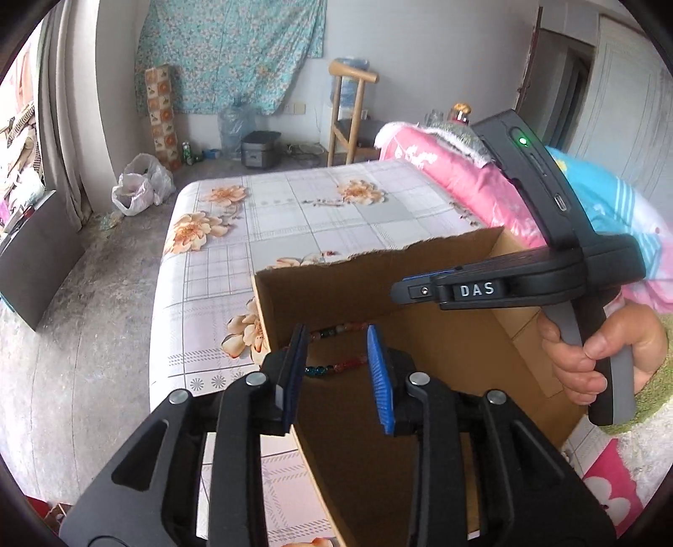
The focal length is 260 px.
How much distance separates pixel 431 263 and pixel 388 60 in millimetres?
2074

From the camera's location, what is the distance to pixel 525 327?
10.45 inches

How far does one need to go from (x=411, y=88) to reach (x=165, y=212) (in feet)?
6.724

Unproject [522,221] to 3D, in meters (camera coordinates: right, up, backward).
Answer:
(0.410, 0.104, -0.464)

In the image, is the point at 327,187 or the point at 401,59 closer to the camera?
the point at 327,187

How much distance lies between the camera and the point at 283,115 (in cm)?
168.8

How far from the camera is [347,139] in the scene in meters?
1.002

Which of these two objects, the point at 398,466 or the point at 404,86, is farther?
the point at 404,86

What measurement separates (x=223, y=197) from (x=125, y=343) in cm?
68.6

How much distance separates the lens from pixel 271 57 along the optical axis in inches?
52.06

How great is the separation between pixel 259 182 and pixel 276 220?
0.507 ft

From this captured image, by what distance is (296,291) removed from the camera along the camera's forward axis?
215 millimetres

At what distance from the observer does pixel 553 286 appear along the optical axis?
3.17 inches

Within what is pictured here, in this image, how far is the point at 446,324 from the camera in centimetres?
30.3

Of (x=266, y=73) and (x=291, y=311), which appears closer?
(x=291, y=311)

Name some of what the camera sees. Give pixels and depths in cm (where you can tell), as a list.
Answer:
- open cardboard box [358,286]: 24.3 cm
- wooden chair [349,114]
- rolled pink quilt [454,177]: 57.9 cm
- plastic bag [141,185]: 106.7 cm

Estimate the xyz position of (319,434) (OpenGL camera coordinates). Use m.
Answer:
(-0.017, -0.154, -0.203)

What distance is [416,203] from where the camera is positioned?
508 mm
